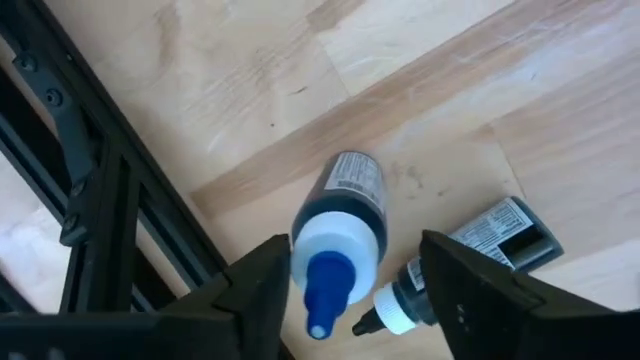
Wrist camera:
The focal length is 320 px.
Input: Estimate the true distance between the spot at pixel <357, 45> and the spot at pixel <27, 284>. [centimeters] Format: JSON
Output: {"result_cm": 33.8}
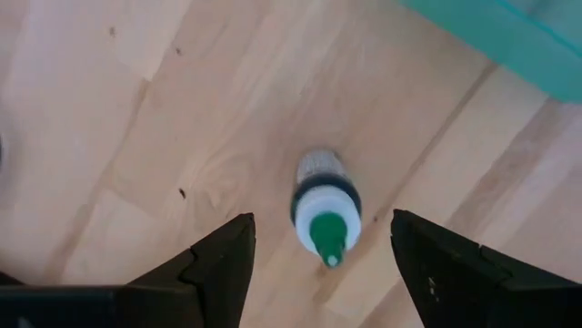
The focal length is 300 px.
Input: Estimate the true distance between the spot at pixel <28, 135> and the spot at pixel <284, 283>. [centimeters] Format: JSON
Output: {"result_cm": 22.9}
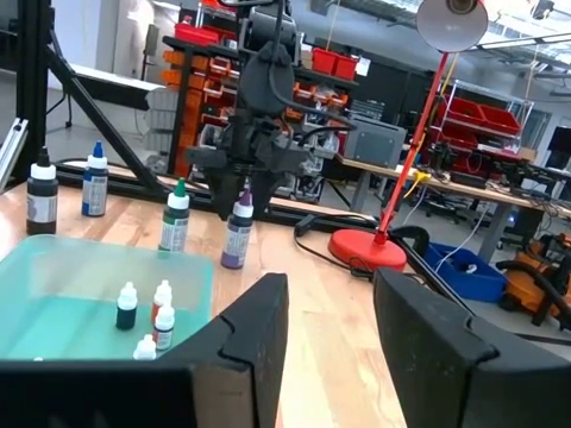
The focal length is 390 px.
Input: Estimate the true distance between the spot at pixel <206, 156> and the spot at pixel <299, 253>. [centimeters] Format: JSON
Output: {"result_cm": 25.8}
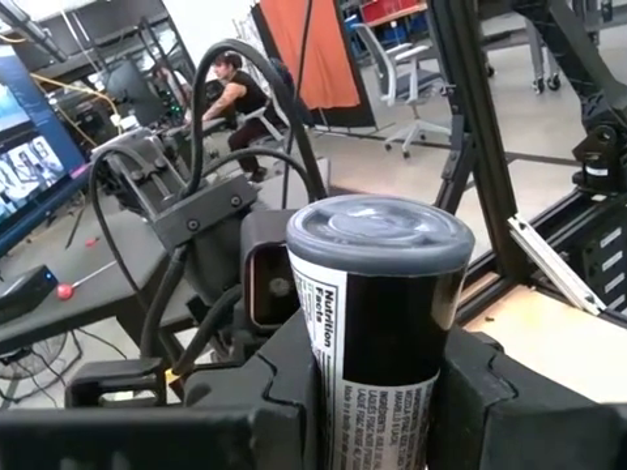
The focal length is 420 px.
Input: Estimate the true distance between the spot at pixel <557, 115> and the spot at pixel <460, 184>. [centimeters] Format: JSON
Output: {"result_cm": 323.4}
